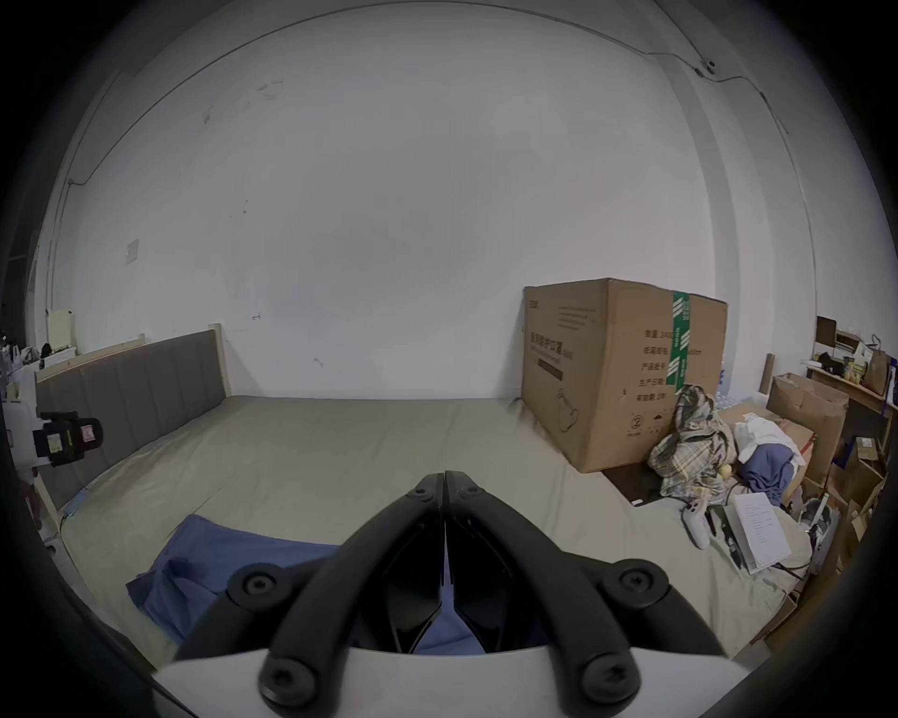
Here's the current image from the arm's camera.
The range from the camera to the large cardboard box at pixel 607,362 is 54 cm.
